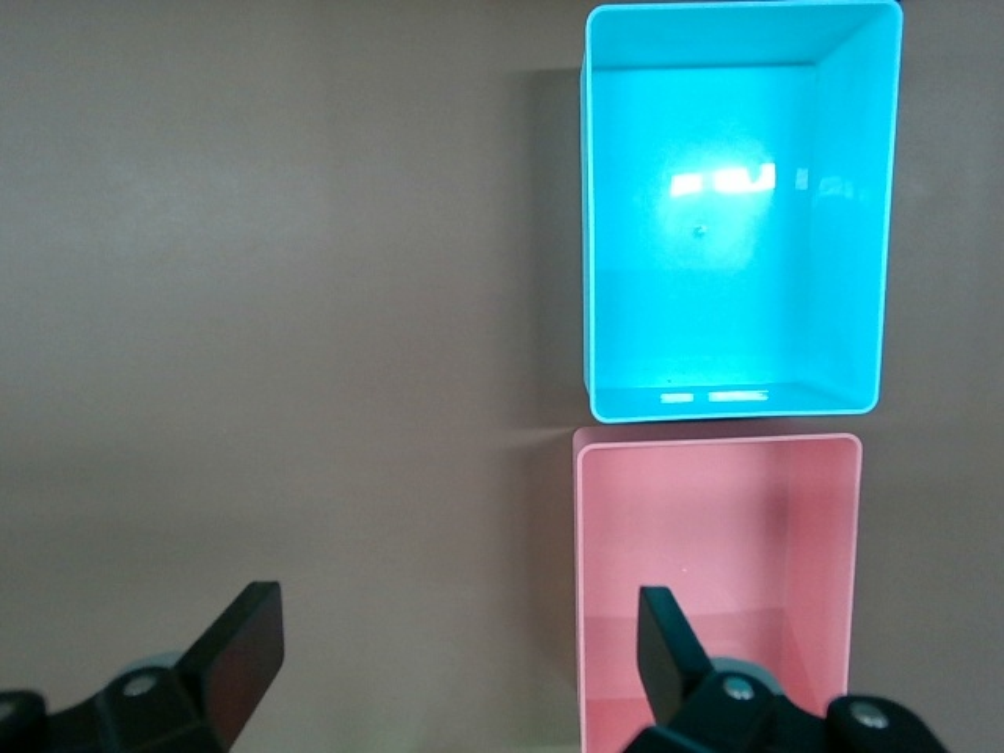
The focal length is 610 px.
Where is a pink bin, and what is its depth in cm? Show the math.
Location: (741, 524)
Edges: (578, 590), (852, 590)
Size in the image = 852 − 578 = 274 px
True size ≈ 25.3 cm
Distance from the camera = focal length × true size ÷ size in the image = 610 × 25.3 ÷ 274 = 56.3 cm
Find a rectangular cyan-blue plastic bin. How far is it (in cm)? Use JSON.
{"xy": [741, 118], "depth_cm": 55.9}
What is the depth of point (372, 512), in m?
0.607
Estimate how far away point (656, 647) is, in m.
0.128
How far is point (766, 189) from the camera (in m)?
0.569
